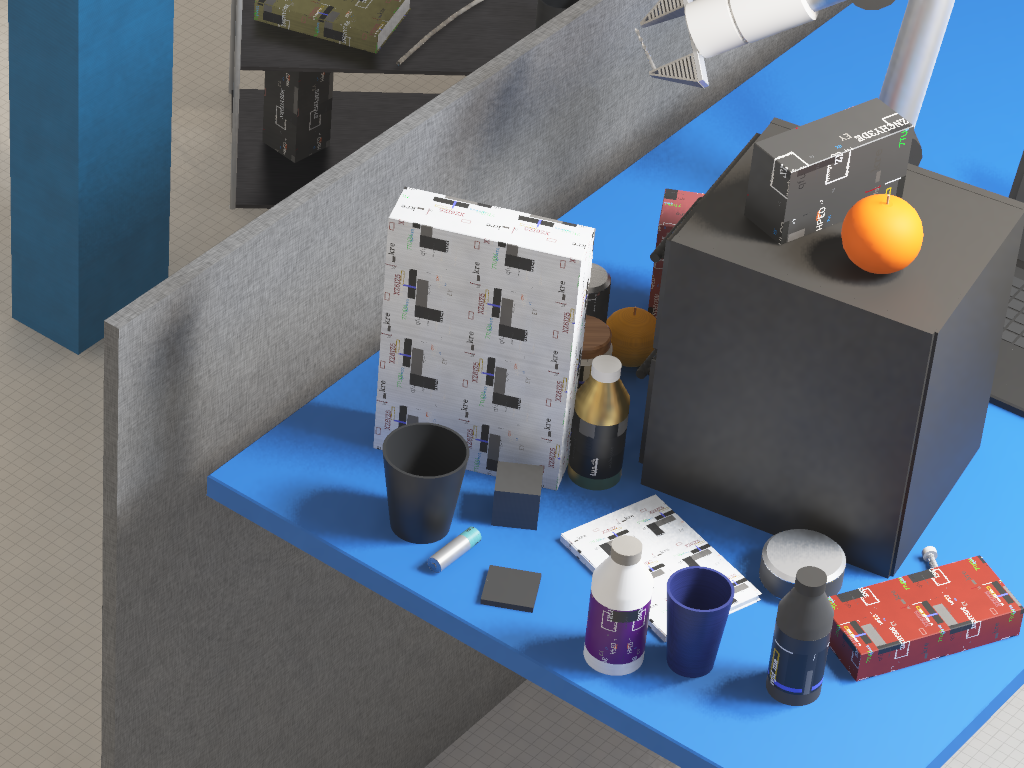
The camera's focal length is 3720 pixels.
> How far away does the tile seen at [511, 588] sit from the point where this was shot? Reply in plain English.
Roughly 3.7 m from the viewpoint.
> distance from camera to the bottle seen at [801, 640]? Reply in plain English.
Its depth is about 3.6 m.
> Compute the depth of the box seen at [483, 328] in camera coordinates. Reply in plain English.
I'd estimate 3.7 m.
> Report the point-to-point distance between the box seen at [483, 328] and the tile seen at [511, 588]. Reply in plain English.
They're about 0.3 m apart.
> Measure the bottle seen at [801, 640] to the cup seen at [696, 618], straight line. Reply in plain English.
0.1 m
> Which lies at a shorter distance from the camera: the cup seen at [696, 618] or the spot at [878, 72]? Reply in plain English.
The cup seen at [696, 618] is the nearer one.
